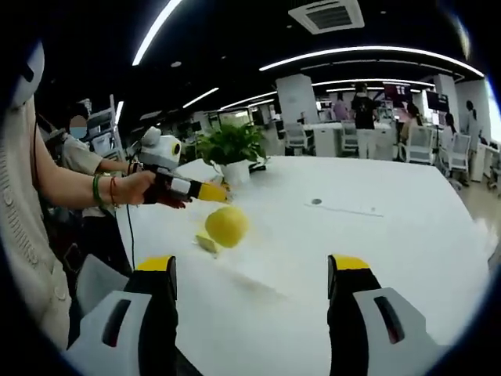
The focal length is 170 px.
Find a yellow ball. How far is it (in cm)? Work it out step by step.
Position in the image: (227, 225)
Edge pixels: (214, 212), (241, 239)
Span in pixels = sqrt((241 - 214)**2 + (239 - 212)**2) = 38 px
Real span ~ 6.9 cm
Depth = focal length * real span / span in pixels = 170 * 6.9 / 38 = 30.9 cm
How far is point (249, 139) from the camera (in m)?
0.786
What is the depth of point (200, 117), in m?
5.375
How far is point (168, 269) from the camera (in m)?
0.083
